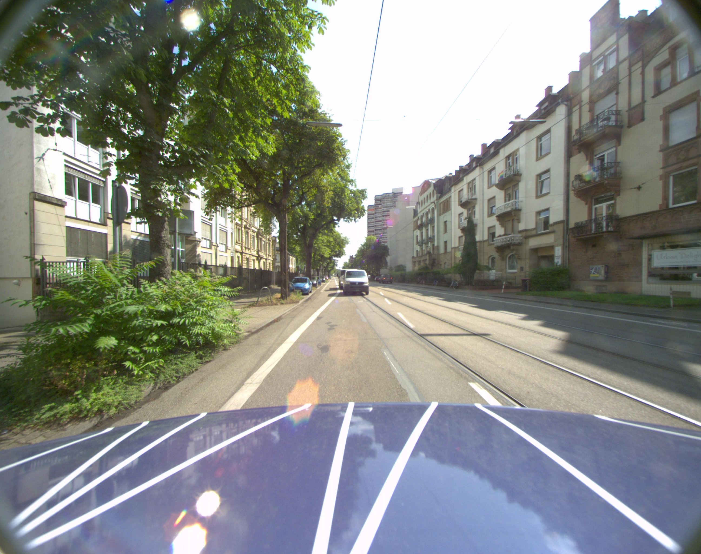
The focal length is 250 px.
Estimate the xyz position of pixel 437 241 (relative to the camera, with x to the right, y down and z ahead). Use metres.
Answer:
(15.60, -6.97, 44.76)

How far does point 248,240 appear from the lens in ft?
121

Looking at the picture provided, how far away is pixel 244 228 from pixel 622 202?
125 feet

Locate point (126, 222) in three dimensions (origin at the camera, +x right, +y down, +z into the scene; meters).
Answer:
(-13.88, -3.51, 15.16)

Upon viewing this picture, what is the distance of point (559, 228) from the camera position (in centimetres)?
2071

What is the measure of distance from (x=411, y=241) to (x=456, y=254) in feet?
91.1

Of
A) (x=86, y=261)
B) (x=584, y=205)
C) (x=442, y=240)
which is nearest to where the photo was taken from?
(x=86, y=261)

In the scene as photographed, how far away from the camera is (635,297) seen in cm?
1365

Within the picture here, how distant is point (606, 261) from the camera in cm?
1735

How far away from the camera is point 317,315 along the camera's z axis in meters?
10.3

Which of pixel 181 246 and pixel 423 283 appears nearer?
pixel 181 246

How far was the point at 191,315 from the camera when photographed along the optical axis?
13.3 ft

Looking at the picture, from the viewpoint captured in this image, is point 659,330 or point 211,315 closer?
point 211,315

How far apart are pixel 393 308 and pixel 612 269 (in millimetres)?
16932

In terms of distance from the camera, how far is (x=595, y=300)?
43.3 ft

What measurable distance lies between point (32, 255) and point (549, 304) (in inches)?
985

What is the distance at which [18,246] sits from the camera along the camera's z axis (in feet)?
36.7

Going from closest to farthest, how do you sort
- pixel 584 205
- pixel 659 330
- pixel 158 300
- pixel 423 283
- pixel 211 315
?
pixel 158 300 < pixel 211 315 < pixel 659 330 < pixel 584 205 < pixel 423 283

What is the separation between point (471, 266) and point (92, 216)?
28.8m

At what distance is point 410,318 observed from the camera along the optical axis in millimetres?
9198

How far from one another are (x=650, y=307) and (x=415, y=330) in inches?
460

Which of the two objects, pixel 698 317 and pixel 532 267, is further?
pixel 532 267

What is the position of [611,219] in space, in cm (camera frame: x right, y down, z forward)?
(2108, -492, 2002)
